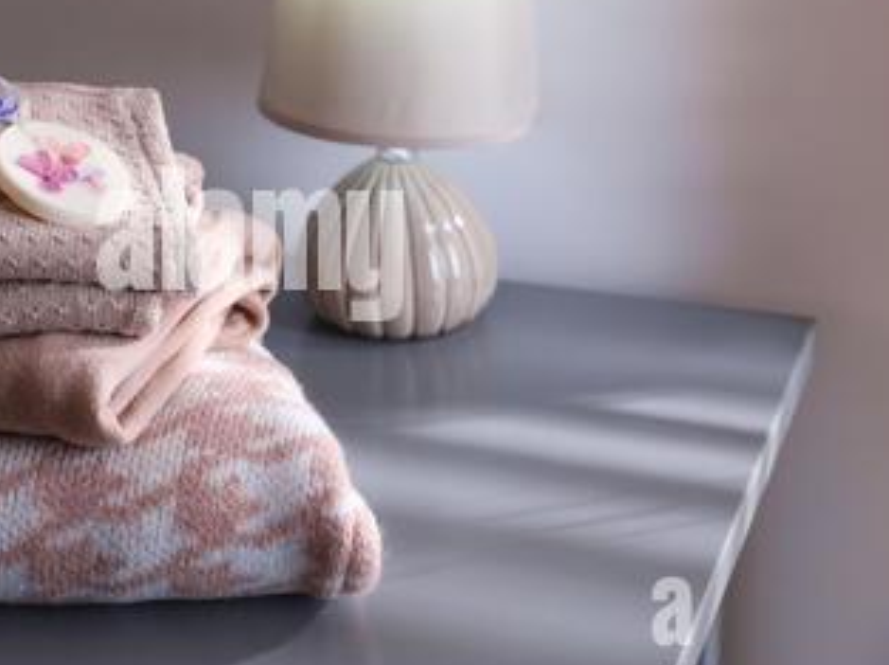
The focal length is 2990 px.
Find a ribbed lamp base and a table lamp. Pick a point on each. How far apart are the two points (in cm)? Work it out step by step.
Ribbed lamp base: at (399, 254), depth ≈ 178.9 cm
Table lamp: at (401, 75), depth ≈ 173.4 cm
Gap across the image ≈ 10.3 cm
Depth gap = 178.9 - 173.4 = 5.5 cm
Total distance = sqrt(gap across the image^2 + depth gap^2) = sqrt(10.3^2 + 5.5^2) = 11.7 cm
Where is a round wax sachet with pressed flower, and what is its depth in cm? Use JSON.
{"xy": [61, 174], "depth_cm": 152.4}
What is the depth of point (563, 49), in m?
1.86
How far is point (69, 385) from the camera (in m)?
1.45
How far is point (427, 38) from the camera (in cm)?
172.8
